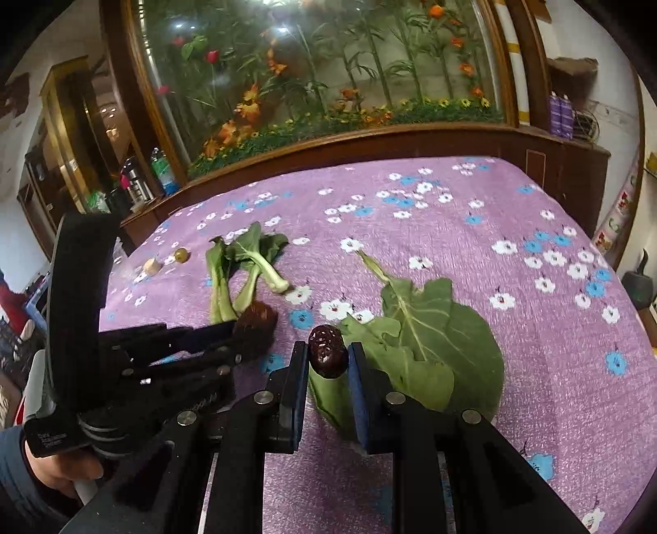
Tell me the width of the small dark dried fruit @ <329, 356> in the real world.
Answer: Around 1.8 cm, I'd say.
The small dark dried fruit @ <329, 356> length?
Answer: 2.7 cm end to end.
